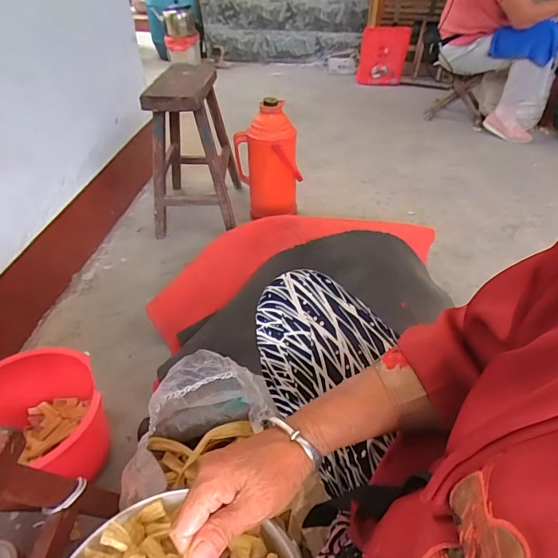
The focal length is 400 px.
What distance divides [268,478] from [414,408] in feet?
0.43

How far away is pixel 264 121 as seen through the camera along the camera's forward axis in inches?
45.73

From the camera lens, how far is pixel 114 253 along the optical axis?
1247 mm

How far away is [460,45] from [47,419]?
2383 millimetres

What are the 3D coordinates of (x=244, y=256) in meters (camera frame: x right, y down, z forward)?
(-0.080, -0.053, 0.950)

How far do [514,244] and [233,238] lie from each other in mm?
964

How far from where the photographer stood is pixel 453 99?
222.7cm

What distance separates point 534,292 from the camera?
222mm

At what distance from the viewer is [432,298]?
0.92 m

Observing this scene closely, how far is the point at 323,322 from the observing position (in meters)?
0.45

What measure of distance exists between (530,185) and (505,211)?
0.968 feet

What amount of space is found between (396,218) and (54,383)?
3.759ft

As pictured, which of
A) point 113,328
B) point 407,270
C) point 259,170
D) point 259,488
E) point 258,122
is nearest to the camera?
point 259,488

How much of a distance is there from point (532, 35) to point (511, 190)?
2.707 ft

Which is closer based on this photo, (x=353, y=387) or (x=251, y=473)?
(x=251, y=473)

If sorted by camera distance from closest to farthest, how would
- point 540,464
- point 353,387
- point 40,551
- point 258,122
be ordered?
point 540,464, point 353,387, point 40,551, point 258,122

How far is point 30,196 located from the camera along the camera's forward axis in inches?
38.17

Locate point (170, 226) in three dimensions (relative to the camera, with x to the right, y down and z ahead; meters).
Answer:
(-0.350, -0.170, 1.302)

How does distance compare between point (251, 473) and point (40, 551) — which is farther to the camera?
point (40, 551)

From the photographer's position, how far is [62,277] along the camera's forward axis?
1260mm

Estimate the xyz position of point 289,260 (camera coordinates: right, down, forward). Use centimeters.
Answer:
(2.3, -3.8, 83.0)

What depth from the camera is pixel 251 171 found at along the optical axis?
4.203 feet
